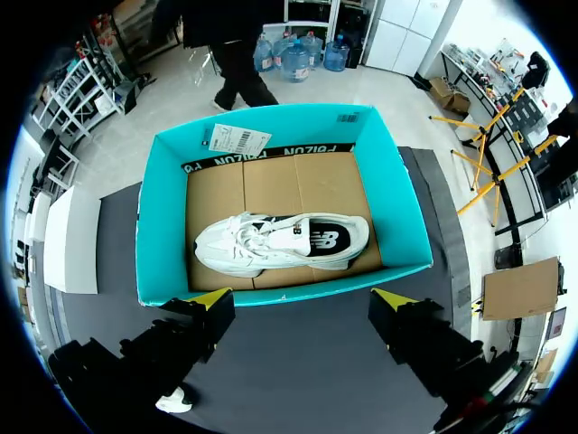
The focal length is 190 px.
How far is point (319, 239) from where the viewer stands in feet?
1.029

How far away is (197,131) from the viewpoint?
10.57 inches

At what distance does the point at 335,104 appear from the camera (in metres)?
0.269

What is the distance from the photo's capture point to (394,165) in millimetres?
267

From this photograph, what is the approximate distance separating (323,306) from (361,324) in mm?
88

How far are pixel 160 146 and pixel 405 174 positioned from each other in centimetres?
41.5

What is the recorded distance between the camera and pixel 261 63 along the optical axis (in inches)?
59.55

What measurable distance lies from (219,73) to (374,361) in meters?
2.747

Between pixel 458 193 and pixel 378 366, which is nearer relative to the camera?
pixel 378 366

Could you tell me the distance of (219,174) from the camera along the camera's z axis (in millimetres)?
381

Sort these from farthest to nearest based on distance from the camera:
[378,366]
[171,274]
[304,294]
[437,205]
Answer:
[437,205]
[378,366]
[171,274]
[304,294]

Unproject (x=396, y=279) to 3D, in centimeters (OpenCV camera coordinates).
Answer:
(19.5, 11.9, 34.9)

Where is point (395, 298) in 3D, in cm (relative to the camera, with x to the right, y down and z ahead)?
(4.9, 4.0, 8.7)

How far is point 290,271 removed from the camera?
336mm

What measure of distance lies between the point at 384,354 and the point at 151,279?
452 millimetres

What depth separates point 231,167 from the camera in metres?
0.387

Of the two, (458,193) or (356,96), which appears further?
(356,96)

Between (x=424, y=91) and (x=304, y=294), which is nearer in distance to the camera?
(x=304, y=294)

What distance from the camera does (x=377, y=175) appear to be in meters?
0.327

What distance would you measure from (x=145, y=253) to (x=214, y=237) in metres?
0.119

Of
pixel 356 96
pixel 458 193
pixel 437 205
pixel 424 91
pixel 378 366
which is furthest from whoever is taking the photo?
pixel 424 91

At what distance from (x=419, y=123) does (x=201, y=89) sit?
2.427 meters

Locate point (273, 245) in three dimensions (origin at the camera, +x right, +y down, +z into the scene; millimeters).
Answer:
(-40, 31, 258)
